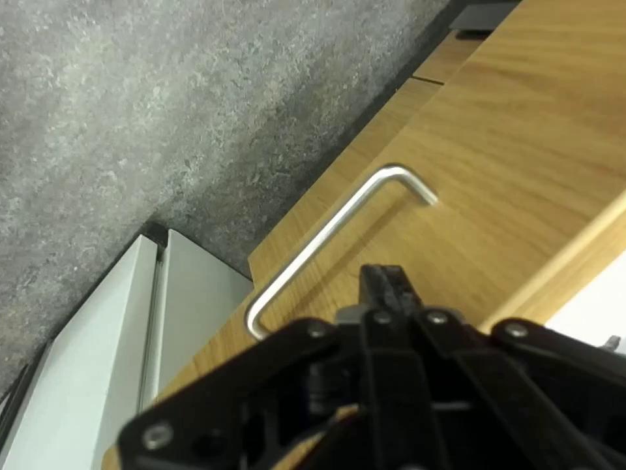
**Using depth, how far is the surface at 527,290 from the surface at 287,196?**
88.2 centimetres

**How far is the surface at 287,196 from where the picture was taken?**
102.8 centimetres

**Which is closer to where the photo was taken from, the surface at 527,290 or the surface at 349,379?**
The surface at 349,379

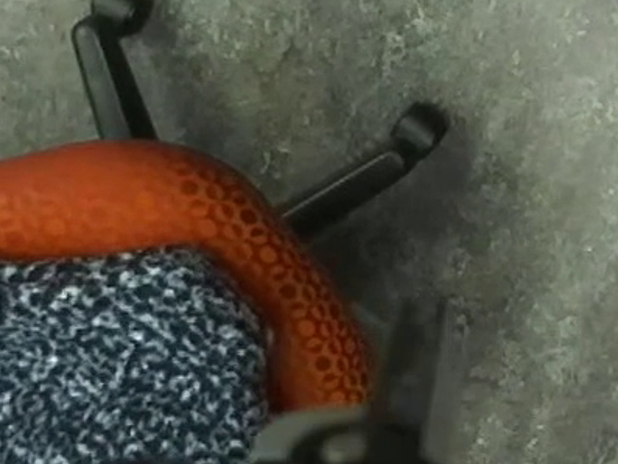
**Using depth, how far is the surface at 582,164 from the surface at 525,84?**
10.7 centimetres

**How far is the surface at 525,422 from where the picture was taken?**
134.2 centimetres

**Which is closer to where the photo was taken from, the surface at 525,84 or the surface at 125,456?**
The surface at 125,456

